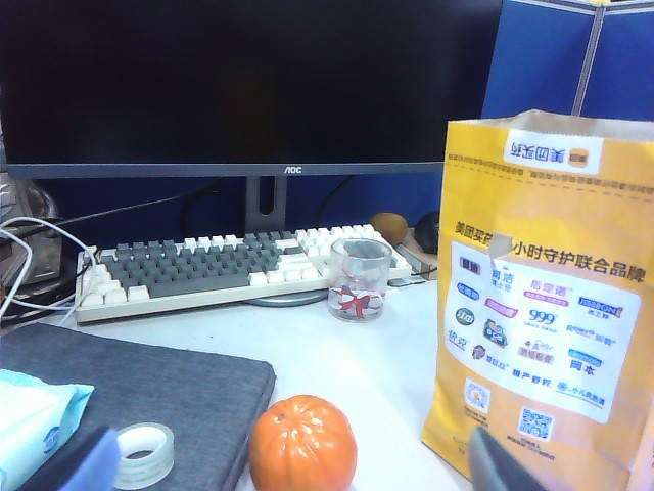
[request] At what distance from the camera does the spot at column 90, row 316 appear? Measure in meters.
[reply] 0.521 meters
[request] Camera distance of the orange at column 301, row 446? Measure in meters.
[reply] 0.305 meters
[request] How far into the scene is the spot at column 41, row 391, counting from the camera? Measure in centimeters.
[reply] 34.1 centimeters
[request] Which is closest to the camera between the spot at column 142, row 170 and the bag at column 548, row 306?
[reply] the bag at column 548, row 306
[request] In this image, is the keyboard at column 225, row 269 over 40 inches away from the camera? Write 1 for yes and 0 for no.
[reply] 0
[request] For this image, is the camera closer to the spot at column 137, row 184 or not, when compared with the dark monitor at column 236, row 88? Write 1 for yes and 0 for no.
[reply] 0
